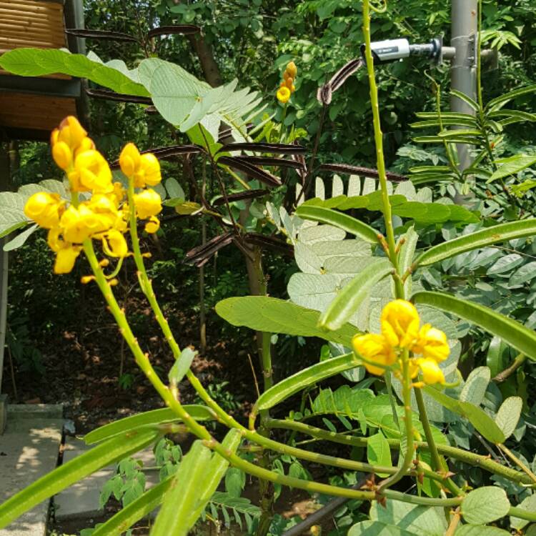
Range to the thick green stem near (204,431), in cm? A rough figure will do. Approximately 95 cm.
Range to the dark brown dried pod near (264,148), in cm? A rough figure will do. Approximately 150 cm.
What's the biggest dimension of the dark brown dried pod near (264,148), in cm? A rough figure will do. Looks like 14 cm.
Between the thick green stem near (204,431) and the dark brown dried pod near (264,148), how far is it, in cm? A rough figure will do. About 66 cm apart.
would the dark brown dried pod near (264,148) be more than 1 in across No.
